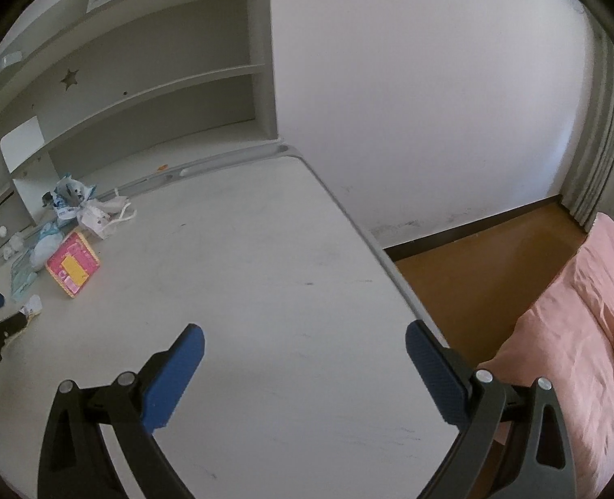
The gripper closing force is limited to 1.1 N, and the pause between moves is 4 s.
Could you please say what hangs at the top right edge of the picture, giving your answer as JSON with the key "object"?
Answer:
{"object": "curtain"}
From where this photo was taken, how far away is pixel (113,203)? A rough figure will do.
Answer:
Roughly 23cm.
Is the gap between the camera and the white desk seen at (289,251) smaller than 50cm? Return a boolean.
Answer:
true
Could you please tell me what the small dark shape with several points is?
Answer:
It is a star-shaped mark or decoration.
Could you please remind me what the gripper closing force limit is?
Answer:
The gripper closing force is limited to 1.1 N.
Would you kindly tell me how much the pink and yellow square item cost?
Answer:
I'm sorry, but the photo can't show what that item cost.
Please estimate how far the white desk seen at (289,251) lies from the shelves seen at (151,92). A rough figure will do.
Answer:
Approximately 29cm.
